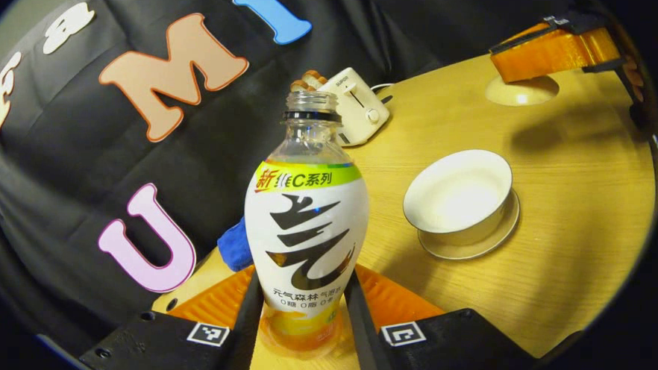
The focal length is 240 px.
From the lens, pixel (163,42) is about 42 cm away.
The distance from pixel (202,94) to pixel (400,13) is 68 cm.
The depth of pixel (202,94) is 51 cm.
